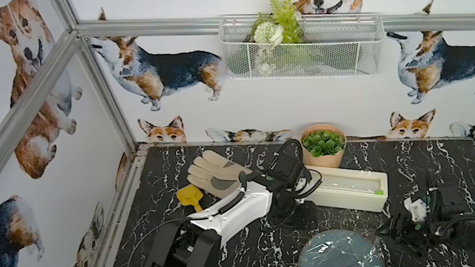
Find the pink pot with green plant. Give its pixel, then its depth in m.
(323, 145), 1.034 m
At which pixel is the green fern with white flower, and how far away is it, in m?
(280, 24), 0.835 m
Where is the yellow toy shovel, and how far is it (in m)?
(189, 195), 1.088 m
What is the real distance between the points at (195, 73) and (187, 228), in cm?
64.8
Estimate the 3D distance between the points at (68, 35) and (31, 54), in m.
0.141
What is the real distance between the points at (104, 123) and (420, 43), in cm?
96.9
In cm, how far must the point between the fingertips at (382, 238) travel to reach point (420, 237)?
13.4
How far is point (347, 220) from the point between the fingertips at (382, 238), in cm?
13.8
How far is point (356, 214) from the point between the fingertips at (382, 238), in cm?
13.9
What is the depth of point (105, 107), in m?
1.105
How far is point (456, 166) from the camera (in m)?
1.181
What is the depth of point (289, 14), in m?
0.825
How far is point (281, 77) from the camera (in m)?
0.932
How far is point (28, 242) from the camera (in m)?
0.766
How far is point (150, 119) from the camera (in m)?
1.204
